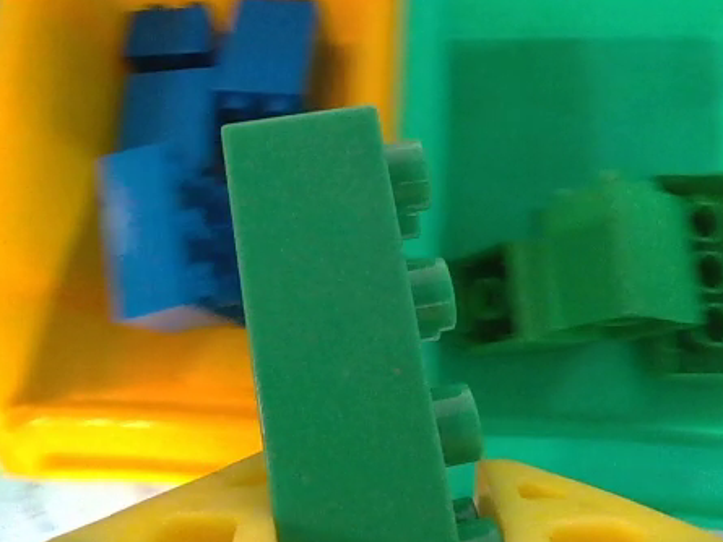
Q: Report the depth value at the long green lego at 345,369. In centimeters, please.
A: Looks like 7.0 cm.
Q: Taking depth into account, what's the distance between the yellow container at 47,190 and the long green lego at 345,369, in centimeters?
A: It's about 16.5 cm.
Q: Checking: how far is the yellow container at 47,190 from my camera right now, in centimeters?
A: That's 20.1 cm.
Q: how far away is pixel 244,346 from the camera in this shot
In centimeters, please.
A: The depth is 22.7 cm.
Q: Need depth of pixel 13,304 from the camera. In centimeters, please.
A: It's roughly 19.0 cm from the lens.
